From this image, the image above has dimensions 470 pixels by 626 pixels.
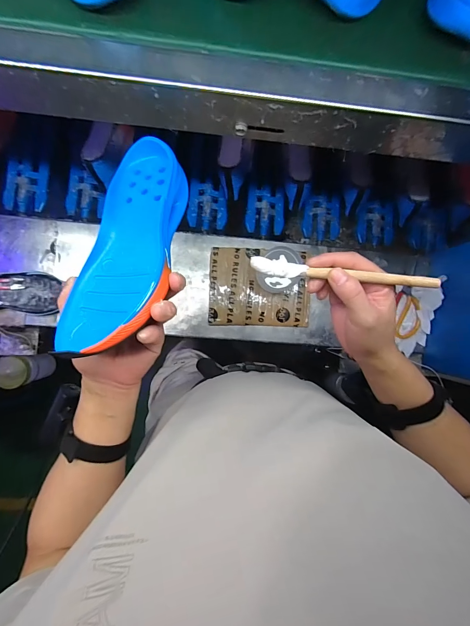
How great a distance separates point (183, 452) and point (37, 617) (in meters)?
0.137

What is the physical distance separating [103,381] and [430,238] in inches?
34.47

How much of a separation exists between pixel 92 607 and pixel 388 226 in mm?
879

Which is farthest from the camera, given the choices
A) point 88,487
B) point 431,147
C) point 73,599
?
point 431,147

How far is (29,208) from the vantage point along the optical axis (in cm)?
72.4

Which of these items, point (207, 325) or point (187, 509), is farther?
point (207, 325)

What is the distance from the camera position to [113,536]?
0.228 metres

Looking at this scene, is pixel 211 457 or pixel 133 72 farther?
pixel 133 72

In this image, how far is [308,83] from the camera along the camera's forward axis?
324mm

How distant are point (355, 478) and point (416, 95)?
1.324ft

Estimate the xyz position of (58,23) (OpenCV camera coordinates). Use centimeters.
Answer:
(-18.2, -30.0, 31.2)

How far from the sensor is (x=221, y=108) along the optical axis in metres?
0.346

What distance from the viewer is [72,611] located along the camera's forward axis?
191mm

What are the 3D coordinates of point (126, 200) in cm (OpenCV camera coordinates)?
(-11.9, -12.3, 33.1)

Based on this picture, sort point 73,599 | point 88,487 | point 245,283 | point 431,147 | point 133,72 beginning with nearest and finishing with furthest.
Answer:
point 73,599 → point 133,72 → point 88,487 → point 431,147 → point 245,283

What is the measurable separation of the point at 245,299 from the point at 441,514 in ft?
1.732

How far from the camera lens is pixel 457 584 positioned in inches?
7.87

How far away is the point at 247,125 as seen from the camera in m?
0.371

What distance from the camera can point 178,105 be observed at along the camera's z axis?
0.345 meters

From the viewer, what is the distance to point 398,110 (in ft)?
1.095

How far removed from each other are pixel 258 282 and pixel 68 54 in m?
0.497

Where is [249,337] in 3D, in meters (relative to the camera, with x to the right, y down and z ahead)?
(0.034, 0.058, 0.722)

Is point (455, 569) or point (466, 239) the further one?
point (466, 239)
